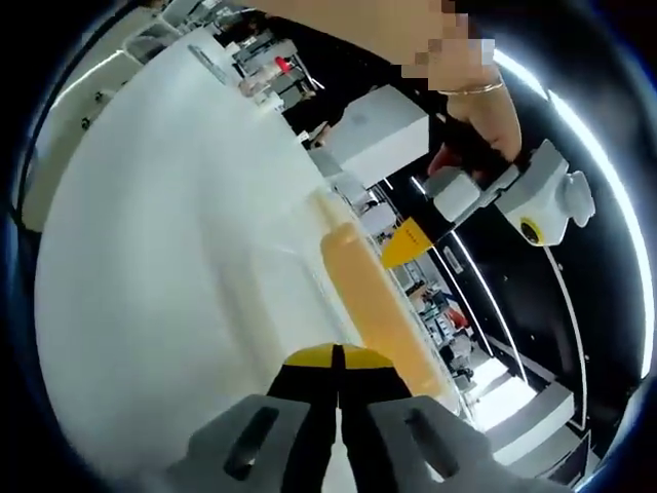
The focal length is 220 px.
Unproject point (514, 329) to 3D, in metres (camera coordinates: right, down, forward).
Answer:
(3.944, 1.789, 3.483)

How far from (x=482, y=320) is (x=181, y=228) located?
5.79 metres

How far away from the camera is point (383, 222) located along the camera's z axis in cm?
275.7

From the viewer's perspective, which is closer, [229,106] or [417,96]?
[229,106]

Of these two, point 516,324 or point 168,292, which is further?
point 516,324

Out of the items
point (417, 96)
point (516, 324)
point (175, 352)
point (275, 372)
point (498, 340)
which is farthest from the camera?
point (498, 340)

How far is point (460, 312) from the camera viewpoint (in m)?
4.77

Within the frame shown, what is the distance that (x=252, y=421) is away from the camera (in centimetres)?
4.2

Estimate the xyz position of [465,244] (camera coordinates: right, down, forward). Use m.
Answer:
(2.763, -0.120, 4.243)

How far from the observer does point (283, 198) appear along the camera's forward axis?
0.42m

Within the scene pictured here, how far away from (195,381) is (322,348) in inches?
2.97

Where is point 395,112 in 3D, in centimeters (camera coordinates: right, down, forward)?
(88.3, -222.6, 290.2)

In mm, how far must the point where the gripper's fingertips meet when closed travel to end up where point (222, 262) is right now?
125

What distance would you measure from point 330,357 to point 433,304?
18.233 ft

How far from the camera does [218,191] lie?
0.21 metres

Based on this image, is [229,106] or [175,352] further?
[229,106]

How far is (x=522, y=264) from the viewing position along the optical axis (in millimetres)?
2757

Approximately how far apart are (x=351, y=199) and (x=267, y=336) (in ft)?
9.45

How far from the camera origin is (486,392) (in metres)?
3.79

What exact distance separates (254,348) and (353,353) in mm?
87

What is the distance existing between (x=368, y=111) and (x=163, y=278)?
3.80 meters

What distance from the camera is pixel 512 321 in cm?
350.7

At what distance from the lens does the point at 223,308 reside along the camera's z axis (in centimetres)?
13.6

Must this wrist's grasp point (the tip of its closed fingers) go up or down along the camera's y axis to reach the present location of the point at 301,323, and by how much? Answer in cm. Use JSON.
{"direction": "down", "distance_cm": 2.3}

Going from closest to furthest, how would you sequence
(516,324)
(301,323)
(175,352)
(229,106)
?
(175,352)
(301,323)
(229,106)
(516,324)

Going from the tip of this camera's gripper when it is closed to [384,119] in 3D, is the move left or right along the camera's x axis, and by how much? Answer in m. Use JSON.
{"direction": "right", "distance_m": 0.675}

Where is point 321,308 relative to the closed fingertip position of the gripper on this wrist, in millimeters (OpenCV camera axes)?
(-38, 25, 163)
